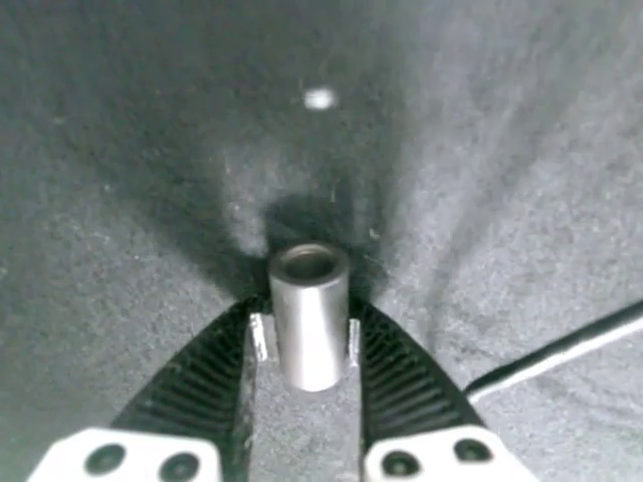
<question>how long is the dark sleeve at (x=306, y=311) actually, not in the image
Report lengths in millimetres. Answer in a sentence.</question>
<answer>Taking its longest dimension, the dark sleeve at (x=306, y=311) measures about 41 millimeters.</answer>
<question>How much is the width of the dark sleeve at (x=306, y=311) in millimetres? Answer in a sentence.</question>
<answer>The dark sleeve at (x=306, y=311) has a width of 20 millimeters.</answer>
